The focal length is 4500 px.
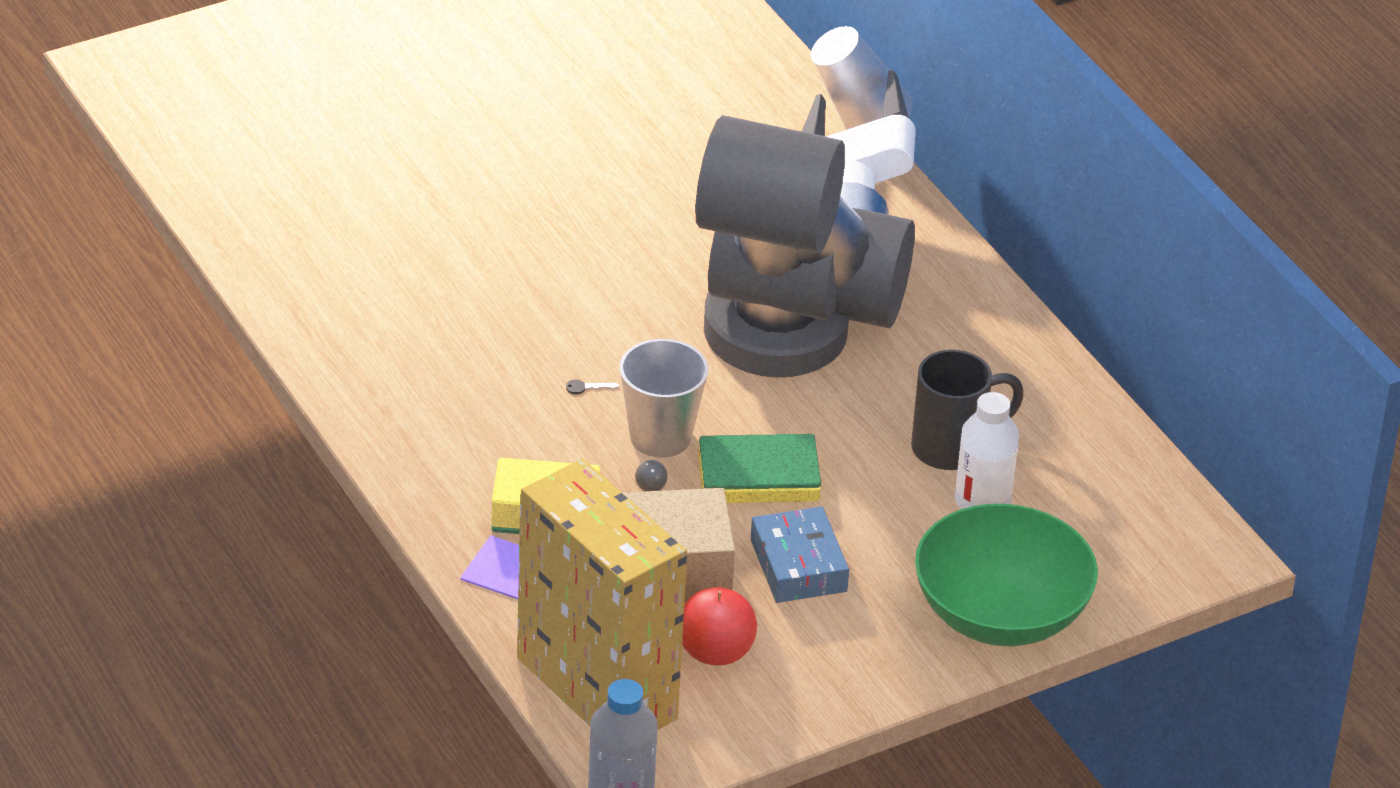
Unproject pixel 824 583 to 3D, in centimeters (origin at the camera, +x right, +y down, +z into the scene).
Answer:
(11.3, 17.2, 408.9)

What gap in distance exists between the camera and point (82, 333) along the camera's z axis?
525.0 centimetres

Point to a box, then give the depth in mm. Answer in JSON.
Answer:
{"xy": [598, 593], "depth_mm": 3849}

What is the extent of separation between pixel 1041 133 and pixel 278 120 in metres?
0.780

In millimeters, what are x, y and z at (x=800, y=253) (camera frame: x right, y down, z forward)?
(94, -132, 4226)

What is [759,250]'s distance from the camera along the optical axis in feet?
13.832

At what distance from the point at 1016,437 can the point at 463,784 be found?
2.885 feet

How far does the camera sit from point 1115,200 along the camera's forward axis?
4367 millimetres

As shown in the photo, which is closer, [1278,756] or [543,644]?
[543,644]

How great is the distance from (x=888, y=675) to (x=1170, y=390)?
52.5 cm

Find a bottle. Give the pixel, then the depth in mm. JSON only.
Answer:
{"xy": [623, 740], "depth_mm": 3817}

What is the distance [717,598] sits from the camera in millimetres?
3997

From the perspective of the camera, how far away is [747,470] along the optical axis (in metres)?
4.187

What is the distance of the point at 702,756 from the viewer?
394.1 centimetres

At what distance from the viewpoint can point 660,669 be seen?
3912mm

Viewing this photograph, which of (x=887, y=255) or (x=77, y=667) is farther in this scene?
(x=77, y=667)

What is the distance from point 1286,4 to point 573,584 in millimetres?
2245

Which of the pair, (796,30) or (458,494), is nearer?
(458,494)

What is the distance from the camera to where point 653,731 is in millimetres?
3831
